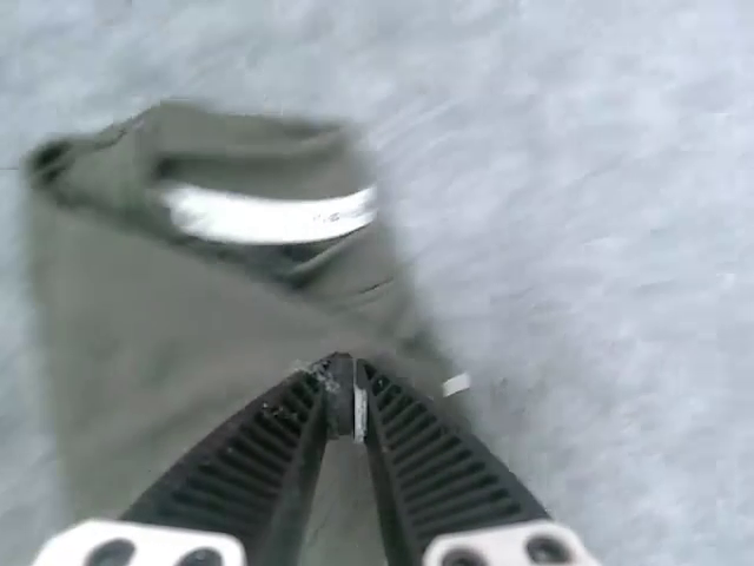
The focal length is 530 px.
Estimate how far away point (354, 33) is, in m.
0.17
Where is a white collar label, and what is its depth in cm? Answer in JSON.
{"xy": [266, 217], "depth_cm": 14.7}
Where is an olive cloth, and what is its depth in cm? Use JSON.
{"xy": [153, 341], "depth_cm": 14.7}
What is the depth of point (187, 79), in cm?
15.6
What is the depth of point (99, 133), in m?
0.14
